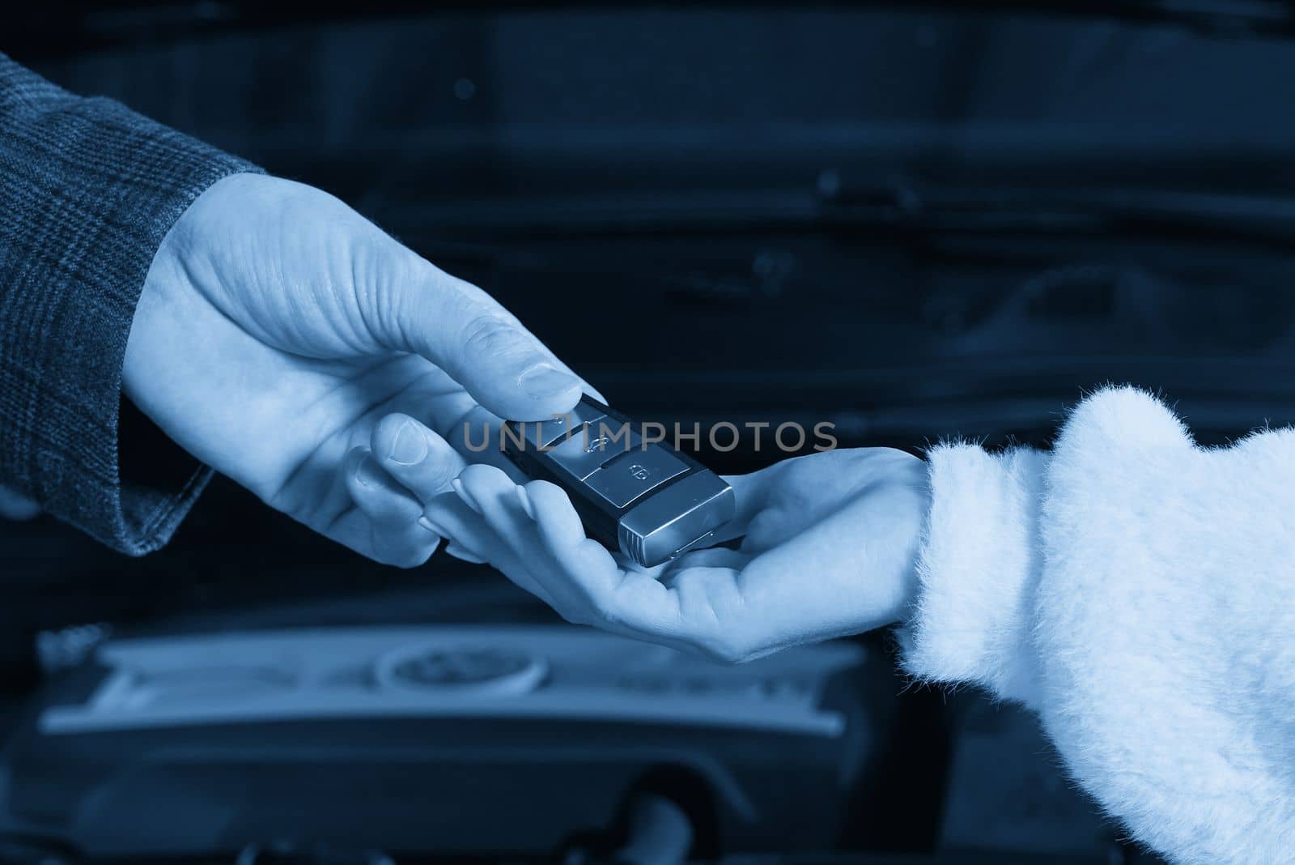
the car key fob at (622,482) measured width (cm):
3.5
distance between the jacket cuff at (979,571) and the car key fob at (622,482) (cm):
10.9
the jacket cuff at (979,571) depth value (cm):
45.5
